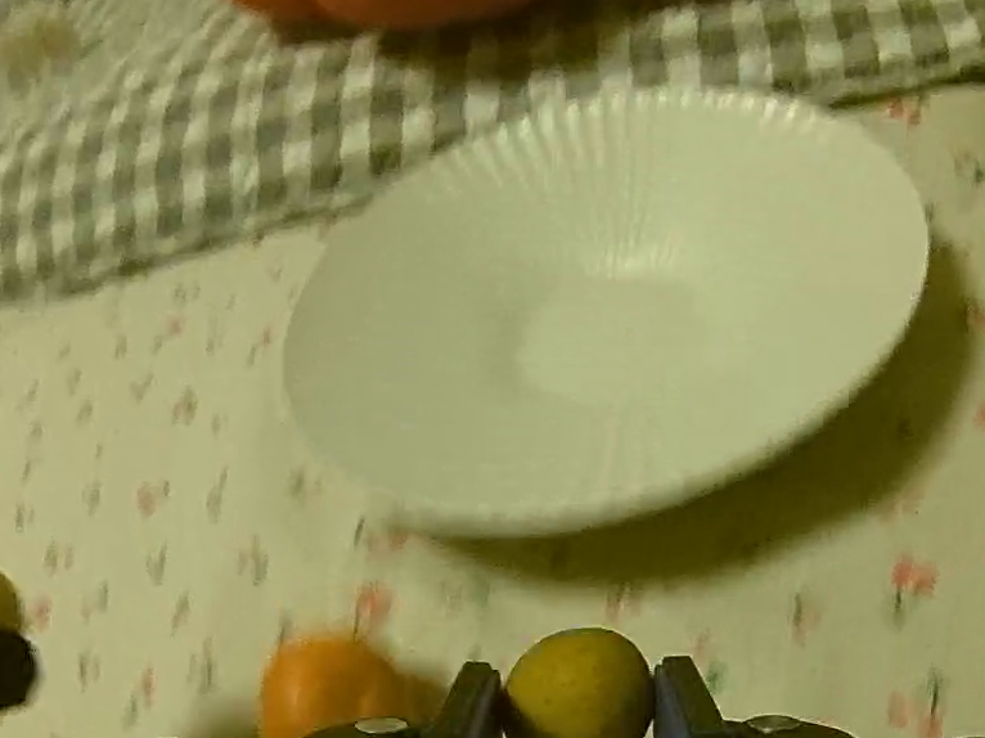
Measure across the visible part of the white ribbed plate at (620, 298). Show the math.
True size ≈ 20.5 cm
Edges: (300, 428), (914, 187)
Apparent size = √((914 − 300)² + (428 − 187)²) = 660 px
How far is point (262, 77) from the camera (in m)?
0.45
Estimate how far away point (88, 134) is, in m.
0.47
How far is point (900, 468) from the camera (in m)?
0.26
